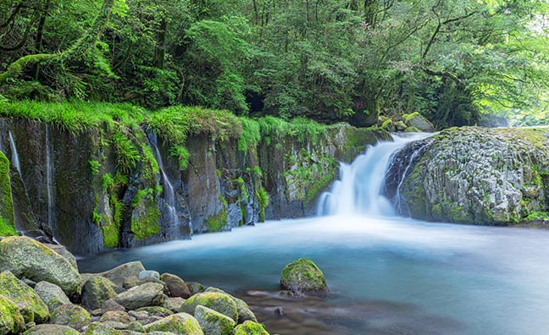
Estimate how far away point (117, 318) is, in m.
3.574
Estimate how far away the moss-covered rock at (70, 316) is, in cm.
344.5
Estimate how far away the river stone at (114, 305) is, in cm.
395.3
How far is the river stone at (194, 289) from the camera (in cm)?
531.2
